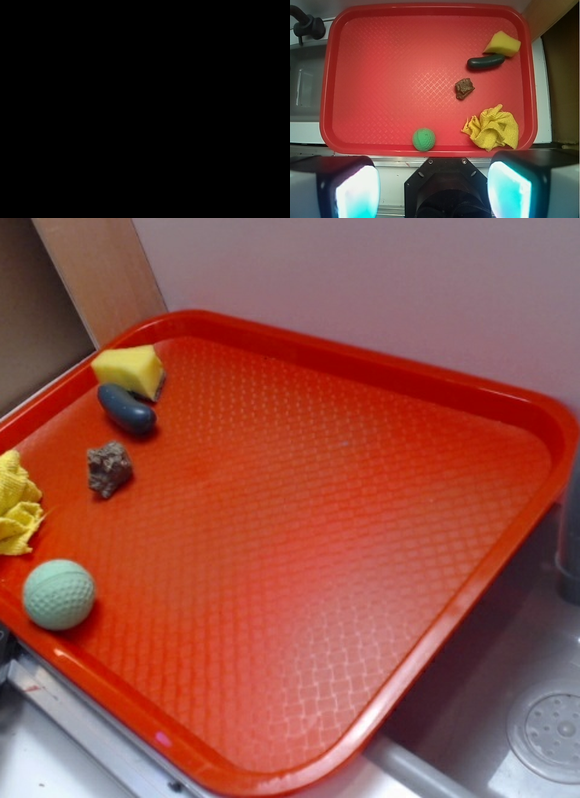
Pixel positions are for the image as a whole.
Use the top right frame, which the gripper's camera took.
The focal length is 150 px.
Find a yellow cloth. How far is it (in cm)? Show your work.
Location: (492, 128)
Edges: (474, 143), (515, 121)
Span in the image = sqrt((515 - 474)^2 + (143 - 121)^2) = 47 px
Real span: about 8.4 cm
Distance from the camera = focal length * real span / span in the image = 150 * 8.4 / 47 = 26.8 cm
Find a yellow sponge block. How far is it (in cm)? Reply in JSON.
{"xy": [502, 43], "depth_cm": 26.6}
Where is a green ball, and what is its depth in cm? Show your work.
Location: (424, 139)
Edges: (412, 139), (435, 139)
Span in the image = 435 - 412 = 23 px
Real span: about 3.9 cm
Distance from the camera = focal length * real span / span in the image = 150 * 3.9 / 23 = 25.4 cm
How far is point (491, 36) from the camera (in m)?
0.302
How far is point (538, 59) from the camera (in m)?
0.299
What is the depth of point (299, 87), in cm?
30.9
